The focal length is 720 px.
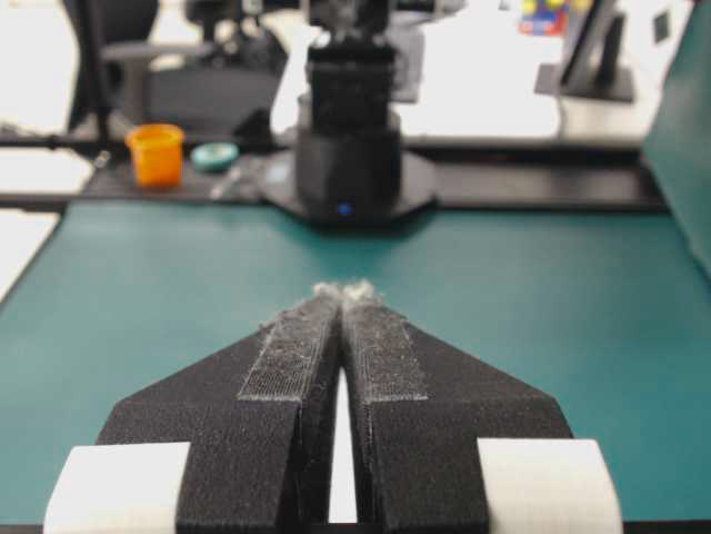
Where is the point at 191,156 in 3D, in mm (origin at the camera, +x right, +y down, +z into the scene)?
(-158, -120, 716)

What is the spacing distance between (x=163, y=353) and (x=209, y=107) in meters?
0.768

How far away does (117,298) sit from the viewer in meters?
0.544

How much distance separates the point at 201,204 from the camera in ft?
2.188

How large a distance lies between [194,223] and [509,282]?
0.278m

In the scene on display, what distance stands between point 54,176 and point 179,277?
23.0 cm

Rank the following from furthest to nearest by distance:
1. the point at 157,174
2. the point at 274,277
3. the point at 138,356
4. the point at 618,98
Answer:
the point at 618,98
the point at 157,174
the point at 274,277
the point at 138,356

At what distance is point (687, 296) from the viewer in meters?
0.564

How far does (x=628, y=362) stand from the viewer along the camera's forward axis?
493 millimetres

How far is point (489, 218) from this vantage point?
0.665 m

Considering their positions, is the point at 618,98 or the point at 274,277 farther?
the point at 618,98

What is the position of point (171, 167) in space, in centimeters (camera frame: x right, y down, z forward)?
(-16.8, -10.3, 67.6)

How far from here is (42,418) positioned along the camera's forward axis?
442 millimetres

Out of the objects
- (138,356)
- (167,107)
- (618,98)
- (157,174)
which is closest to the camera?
(138,356)

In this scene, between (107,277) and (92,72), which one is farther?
(92,72)

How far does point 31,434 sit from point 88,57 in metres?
0.413

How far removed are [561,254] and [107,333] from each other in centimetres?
37.2

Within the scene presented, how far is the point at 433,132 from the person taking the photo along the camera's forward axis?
774 millimetres

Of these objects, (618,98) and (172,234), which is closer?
(172,234)

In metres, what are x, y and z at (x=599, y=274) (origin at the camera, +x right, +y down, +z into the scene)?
(0.203, -0.003, 0.589)

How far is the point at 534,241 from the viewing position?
0.631m

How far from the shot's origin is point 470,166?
0.741 metres

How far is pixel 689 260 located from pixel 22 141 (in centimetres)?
64.5
